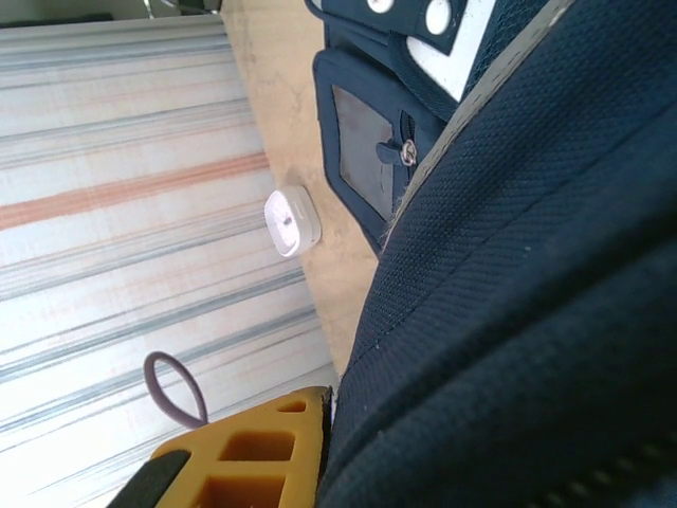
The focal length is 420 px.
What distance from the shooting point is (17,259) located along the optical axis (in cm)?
61.6

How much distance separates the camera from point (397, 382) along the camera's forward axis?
0.064 m

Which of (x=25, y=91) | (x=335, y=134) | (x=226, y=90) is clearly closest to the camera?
(x=335, y=134)

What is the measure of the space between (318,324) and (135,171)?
1.362 ft

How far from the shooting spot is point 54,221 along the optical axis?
25.08 inches

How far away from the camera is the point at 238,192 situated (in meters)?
0.751

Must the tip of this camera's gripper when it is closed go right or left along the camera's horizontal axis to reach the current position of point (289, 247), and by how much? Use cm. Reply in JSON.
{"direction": "left", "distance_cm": 6.9}

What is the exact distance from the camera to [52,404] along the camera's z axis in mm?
621

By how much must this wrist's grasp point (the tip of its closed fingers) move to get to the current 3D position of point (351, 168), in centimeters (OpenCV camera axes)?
(1.1, -9.6, 22.1)

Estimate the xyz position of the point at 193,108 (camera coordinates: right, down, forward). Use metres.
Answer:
(-0.250, -0.250, 0.726)

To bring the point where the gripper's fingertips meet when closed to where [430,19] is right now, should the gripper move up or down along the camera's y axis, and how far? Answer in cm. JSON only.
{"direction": "up", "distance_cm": 13.4}

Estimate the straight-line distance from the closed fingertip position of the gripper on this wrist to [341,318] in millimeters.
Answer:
533

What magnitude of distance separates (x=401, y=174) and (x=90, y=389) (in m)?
0.633

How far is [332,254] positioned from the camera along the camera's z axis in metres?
0.577

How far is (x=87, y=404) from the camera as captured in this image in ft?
2.091

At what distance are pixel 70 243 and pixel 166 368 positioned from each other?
9.79 inches

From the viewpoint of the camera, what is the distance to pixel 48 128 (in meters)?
0.640

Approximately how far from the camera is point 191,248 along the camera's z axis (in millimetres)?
713

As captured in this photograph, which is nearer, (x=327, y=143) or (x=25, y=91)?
(x=327, y=143)

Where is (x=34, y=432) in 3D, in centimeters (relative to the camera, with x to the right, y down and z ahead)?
(-44.6, 26.7, 61.0)

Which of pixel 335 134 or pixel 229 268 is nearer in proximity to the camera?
pixel 335 134

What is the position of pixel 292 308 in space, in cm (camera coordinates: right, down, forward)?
(-8.1, 10.5, 77.2)

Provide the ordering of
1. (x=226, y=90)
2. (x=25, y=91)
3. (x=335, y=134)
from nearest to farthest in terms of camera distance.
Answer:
1. (x=335, y=134)
2. (x=25, y=91)
3. (x=226, y=90)

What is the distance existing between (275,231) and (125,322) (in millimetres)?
289

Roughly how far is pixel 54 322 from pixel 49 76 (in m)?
0.380

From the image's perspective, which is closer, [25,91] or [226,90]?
[25,91]

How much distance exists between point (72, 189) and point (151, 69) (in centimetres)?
24.1
